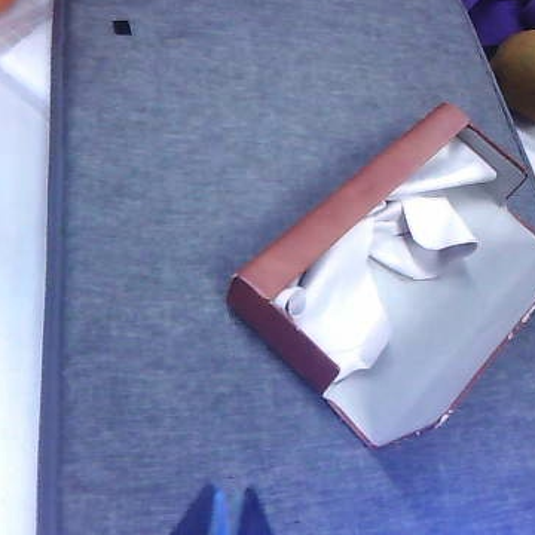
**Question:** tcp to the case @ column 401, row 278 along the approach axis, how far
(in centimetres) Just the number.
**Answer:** 22.0

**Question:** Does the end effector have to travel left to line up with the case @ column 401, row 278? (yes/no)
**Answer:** no

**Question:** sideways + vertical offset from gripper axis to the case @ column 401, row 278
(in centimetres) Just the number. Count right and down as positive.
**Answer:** [6.1, 10.7]

